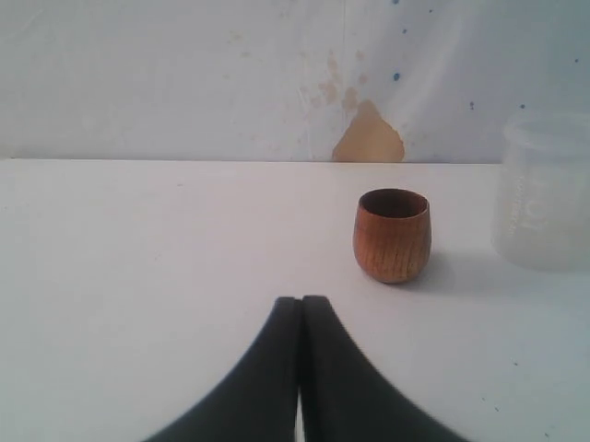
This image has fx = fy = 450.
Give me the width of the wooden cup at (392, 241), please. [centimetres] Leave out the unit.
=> 7.2
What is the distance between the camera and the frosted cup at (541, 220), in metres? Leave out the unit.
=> 0.446
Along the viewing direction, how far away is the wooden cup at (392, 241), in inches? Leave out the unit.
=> 16.5
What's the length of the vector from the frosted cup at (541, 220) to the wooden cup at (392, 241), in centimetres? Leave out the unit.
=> 15.4
